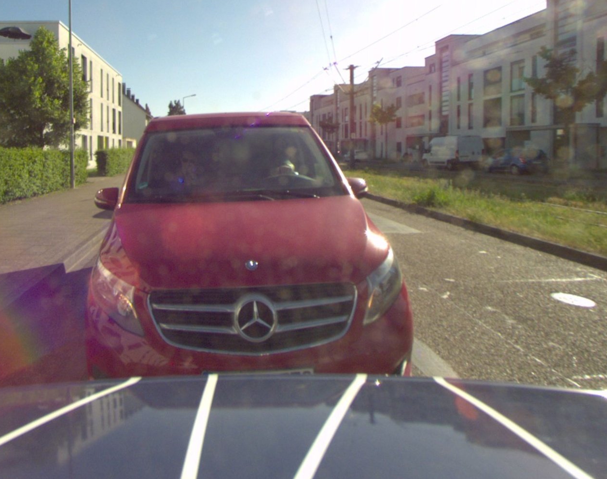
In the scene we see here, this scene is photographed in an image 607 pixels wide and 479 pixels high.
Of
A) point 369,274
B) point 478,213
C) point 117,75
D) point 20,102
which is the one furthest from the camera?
point 117,75

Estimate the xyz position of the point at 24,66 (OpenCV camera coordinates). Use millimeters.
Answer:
(-10516, -6322, 13973)

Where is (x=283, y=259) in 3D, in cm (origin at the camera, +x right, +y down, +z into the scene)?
(-14, 10, 250)

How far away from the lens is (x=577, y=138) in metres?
29.8

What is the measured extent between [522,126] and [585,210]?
96.0 ft

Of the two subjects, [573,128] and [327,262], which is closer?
[327,262]

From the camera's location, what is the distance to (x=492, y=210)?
10282 millimetres

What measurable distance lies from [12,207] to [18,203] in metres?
1.18

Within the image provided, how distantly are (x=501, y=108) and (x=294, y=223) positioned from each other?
148ft

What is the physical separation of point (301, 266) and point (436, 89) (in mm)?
52300

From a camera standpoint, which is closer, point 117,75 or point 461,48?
point 117,75

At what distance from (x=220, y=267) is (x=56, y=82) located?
16.1m

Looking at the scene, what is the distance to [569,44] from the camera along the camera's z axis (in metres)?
34.6

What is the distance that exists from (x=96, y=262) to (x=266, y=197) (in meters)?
1.41

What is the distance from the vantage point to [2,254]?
6.07m

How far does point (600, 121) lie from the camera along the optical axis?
105ft

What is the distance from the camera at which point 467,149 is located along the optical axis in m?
33.2

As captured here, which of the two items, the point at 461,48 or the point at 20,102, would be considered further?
the point at 461,48

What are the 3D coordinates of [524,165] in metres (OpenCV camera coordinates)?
(11.95, -4.46, 27.49)

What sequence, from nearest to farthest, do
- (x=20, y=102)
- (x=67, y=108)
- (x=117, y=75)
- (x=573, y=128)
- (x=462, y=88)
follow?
(x=20, y=102) → (x=67, y=108) → (x=573, y=128) → (x=117, y=75) → (x=462, y=88)

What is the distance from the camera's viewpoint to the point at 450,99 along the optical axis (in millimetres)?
47493

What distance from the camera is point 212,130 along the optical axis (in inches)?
160

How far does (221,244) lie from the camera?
2.57 metres
